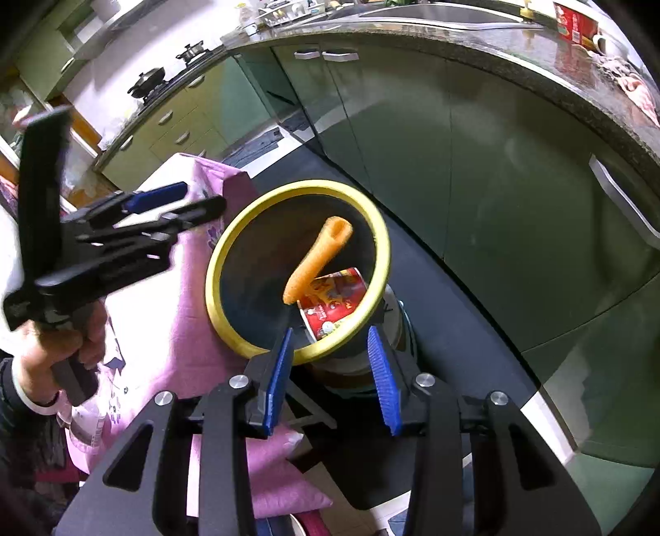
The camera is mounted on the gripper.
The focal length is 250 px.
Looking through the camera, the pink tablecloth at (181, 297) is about 26.7 centimetres away.
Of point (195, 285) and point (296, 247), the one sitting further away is point (296, 247).
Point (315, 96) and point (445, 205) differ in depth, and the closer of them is point (445, 205).
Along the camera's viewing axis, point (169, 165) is 41.7 centimetres out.
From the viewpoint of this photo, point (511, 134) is 24.6 centimetres away.
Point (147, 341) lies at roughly 25.9 centimetres from the camera.
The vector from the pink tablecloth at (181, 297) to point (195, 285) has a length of 2.7 centimetres.
